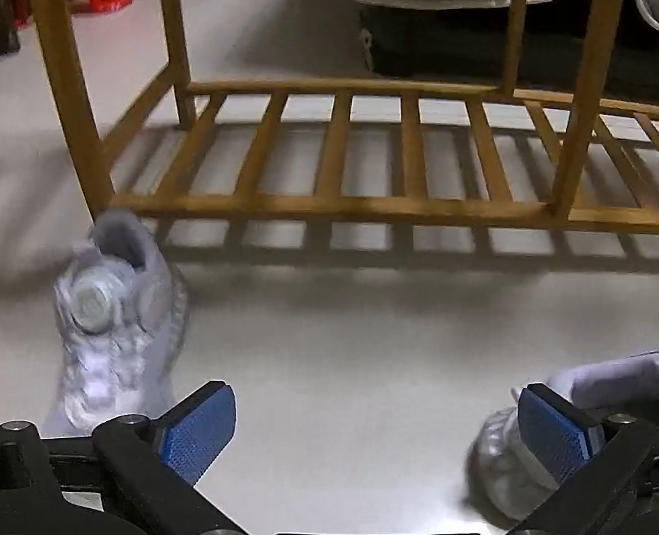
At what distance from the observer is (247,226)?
45.4cm

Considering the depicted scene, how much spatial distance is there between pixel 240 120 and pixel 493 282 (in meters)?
0.361

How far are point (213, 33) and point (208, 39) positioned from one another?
0.104 ft

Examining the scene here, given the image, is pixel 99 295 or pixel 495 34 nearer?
pixel 99 295

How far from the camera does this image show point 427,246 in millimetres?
426

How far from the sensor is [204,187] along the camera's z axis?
50.4 centimetres

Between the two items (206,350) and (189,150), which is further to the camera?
(189,150)

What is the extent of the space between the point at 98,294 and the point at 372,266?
0.702 feet

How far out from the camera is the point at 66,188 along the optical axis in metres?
0.519

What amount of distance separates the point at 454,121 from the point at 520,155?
9.2cm

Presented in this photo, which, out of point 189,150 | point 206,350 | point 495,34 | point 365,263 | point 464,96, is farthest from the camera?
point 495,34

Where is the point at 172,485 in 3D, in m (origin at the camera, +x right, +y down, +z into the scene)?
(-0.025, 0.034, 0.075)

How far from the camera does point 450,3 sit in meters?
0.541

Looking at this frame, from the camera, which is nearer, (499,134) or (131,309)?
(131,309)

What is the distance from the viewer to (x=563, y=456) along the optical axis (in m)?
0.106

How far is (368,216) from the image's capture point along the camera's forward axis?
38.6cm

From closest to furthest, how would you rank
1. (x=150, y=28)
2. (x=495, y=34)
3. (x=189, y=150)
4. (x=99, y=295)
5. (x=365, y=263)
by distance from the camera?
1. (x=99, y=295)
2. (x=365, y=263)
3. (x=189, y=150)
4. (x=495, y=34)
5. (x=150, y=28)

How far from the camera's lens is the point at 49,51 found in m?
0.303

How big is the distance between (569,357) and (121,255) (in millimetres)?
310

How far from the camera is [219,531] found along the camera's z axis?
6.4 centimetres

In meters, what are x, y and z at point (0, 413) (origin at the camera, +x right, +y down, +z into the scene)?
(-0.242, 0.104, 0.321)

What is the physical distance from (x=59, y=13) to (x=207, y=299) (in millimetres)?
237

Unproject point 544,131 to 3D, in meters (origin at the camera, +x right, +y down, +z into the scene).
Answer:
(0.208, -0.134, 0.476)
